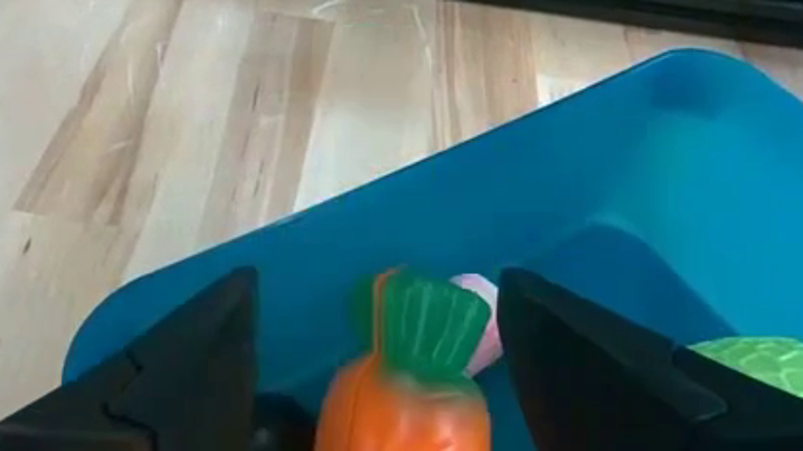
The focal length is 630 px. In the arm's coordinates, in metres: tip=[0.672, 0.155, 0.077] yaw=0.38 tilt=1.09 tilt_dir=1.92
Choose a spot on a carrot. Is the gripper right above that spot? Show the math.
Carrot: pixel (399, 419)
Spot straight below the gripper: (378, 367)
Error right in the image ≈ 0.004 m
Error up in the image ≈ -0.011 m
Image right, in the arm's axes = (cos(yaw), sin(yaw)) = (cos(0.38), sin(0.38)) = (0.929, 0.371)
Image up, in the arm's axes = (-sin(yaw), cos(yaw)) = (-0.371, 0.929)
Move = error right × image right + error up × image up = 0.004 × (0.929, 0.371) + (-0.011) × (-0.371, 0.929) = (0.008, -0.009) m
Target = tip + move = (0.672, 0.155) + (0.008, -0.009) = (0.680, 0.146) m
Length of the move = √(0.008² + (-0.009)²) = 0.012 m
Lined up (within 0.02 m)? 0.012 < 0.02, so yes
